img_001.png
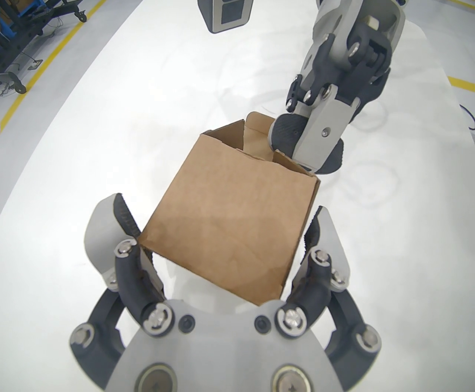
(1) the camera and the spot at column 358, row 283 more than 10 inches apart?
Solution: no
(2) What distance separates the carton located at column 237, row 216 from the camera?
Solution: 3.9 inches
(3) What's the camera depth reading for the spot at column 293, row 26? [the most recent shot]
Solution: 11.6 inches
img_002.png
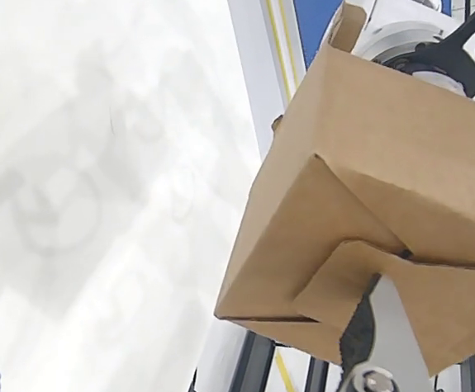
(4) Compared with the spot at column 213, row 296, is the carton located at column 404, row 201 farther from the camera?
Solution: no
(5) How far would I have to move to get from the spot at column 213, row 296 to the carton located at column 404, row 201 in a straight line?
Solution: 17.4 inches
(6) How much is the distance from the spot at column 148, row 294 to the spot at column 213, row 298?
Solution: 6.6 inches
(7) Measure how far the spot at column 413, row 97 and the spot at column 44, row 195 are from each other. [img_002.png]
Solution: 8.5 inches
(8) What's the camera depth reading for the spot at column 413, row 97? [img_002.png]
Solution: 5.7 inches
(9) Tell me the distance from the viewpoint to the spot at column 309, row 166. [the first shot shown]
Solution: 4.9 inches
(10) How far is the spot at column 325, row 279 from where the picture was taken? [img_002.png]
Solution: 5.0 inches
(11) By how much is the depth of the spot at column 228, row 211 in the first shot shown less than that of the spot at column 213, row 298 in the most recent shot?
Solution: 16.6 inches
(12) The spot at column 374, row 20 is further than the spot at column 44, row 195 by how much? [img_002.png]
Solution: 2.5 inches
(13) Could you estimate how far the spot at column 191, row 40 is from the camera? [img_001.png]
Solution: 11.2 inches
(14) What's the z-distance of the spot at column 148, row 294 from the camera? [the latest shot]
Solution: 14.5 inches
